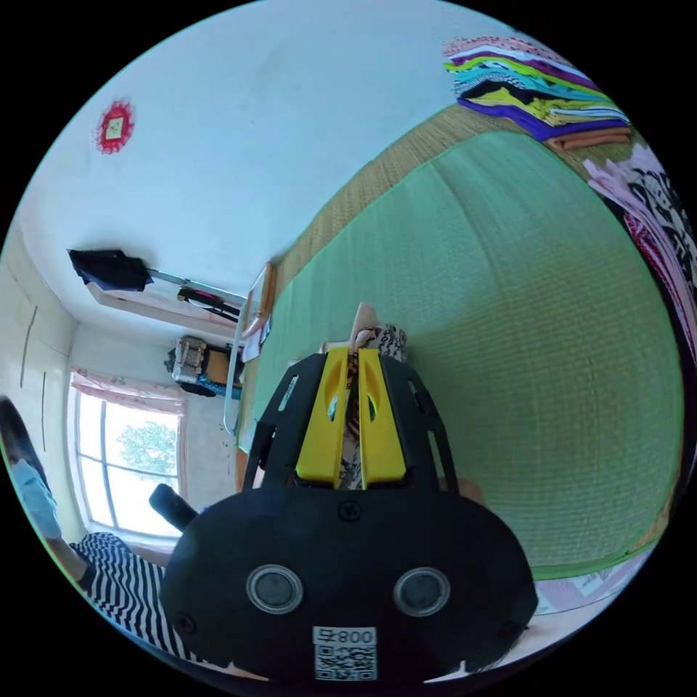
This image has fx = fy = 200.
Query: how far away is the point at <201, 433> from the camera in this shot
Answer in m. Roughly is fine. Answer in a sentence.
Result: The point at <201, 433> has a depth from the camera of 2.81 metres.
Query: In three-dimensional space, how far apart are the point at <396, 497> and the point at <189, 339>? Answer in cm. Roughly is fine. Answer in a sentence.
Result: The distance of the point at <396, 497> from the point at <189, 339> is about 319 centimetres.
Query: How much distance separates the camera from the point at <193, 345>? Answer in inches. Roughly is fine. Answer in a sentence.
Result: In this image, the depth of the point at <193, 345> is roughly 92 inches.
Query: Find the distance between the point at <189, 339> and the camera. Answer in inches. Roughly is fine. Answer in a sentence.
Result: The point at <189, 339> appears at a camera distance of 90 inches.
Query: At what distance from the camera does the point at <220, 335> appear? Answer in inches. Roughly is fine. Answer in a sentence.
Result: In this image, the depth of the point at <220, 335> is roughly 92 inches.
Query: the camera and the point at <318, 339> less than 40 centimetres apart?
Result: No
